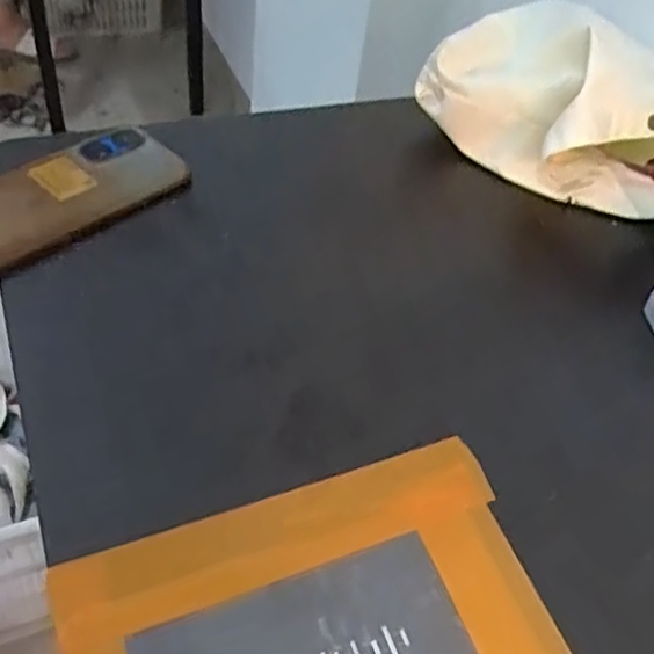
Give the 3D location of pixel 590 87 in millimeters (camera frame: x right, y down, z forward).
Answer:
(197, -179, 534)

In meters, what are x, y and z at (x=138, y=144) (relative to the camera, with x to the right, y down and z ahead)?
(-0.140, -0.136, 0.550)

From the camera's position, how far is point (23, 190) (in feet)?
1.619

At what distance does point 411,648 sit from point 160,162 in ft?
1.210

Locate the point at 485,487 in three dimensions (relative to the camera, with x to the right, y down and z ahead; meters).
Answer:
(0.085, 0.086, 0.393)

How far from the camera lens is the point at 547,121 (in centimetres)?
57.5

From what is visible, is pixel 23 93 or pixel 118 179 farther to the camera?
pixel 23 93

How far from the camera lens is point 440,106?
593mm

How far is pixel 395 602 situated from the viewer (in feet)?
1.143

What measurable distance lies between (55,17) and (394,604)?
1.900 m

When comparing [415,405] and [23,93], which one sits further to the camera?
[23,93]

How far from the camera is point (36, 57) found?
1781 mm

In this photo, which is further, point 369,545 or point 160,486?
point 160,486

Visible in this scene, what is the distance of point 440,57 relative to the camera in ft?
1.938

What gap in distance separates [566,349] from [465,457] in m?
0.164

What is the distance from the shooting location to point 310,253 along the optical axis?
503 millimetres

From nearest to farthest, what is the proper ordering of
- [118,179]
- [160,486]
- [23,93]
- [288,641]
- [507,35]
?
[288,641]
[160,486]
[118,179]
[507,35]
[23,93]

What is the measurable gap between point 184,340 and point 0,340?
2.408 feet

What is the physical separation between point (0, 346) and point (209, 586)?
2.883ft

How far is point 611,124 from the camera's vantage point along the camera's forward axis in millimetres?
548

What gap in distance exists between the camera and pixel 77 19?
73.60 inches

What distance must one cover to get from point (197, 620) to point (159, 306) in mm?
208

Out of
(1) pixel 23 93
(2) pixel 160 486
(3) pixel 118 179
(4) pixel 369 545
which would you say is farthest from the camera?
(1) pixel 23 93
